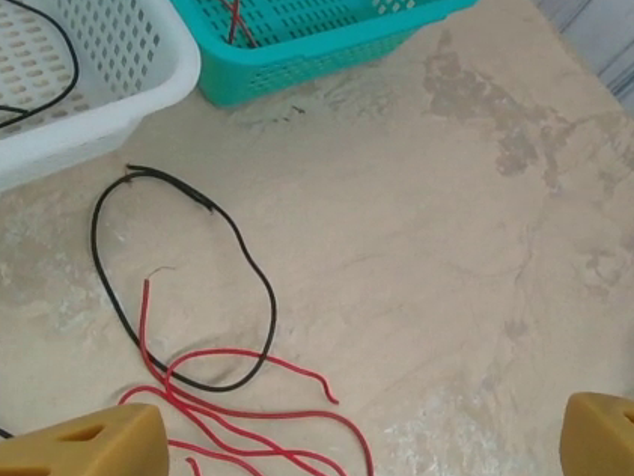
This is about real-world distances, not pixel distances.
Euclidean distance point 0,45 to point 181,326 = 24 cm.
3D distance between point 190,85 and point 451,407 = 28 cm.
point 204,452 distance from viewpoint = 36 cm.
